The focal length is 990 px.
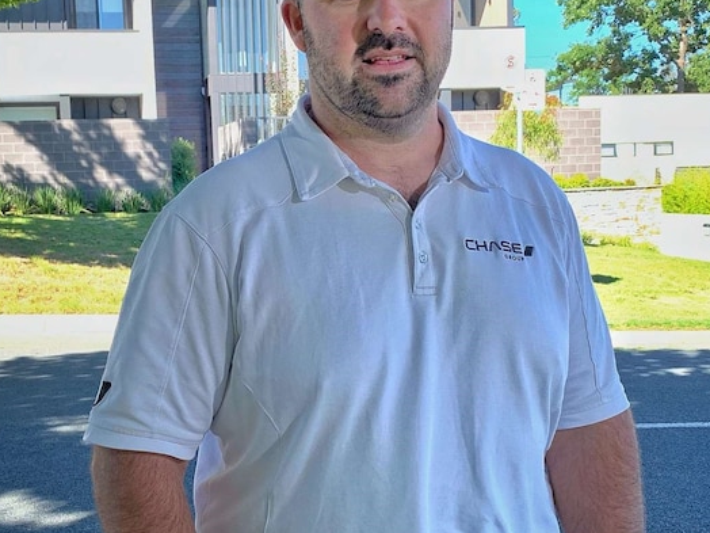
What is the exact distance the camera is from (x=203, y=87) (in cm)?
2329

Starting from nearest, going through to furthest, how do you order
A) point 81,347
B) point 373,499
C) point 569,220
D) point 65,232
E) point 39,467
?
point 373,499
point 569,220
point 39,467
point 81,347
point 65,232

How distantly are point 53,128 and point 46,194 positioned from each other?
4.58 feet

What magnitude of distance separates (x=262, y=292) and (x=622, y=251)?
18607 mm

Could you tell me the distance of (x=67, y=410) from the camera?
25.3ft

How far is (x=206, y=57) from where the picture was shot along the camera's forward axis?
76.3 ft

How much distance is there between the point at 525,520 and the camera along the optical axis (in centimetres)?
176

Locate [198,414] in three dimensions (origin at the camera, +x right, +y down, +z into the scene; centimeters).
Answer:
(-26, 25, 169)

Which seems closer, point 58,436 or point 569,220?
point 569,220

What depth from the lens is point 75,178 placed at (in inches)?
733

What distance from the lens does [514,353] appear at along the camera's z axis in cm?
173

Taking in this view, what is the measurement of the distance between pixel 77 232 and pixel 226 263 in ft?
48.7

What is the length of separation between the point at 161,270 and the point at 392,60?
58 cm

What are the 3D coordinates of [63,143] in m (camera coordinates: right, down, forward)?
(-5.48, -2.32, 18.63)

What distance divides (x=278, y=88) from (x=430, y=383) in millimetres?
20266

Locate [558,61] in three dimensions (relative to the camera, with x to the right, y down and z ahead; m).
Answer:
(11.71, -11.75, 56.28)

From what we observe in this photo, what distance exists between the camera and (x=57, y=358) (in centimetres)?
1002

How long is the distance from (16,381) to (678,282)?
36.1 feet

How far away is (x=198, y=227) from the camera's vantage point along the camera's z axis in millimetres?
1677

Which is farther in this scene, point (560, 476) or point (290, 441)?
point (560, 476)

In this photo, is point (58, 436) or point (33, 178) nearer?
point (58, 436)

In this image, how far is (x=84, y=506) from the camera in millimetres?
5484

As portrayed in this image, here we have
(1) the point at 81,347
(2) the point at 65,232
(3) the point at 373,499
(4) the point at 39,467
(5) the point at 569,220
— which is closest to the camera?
(3) the point at 373,499
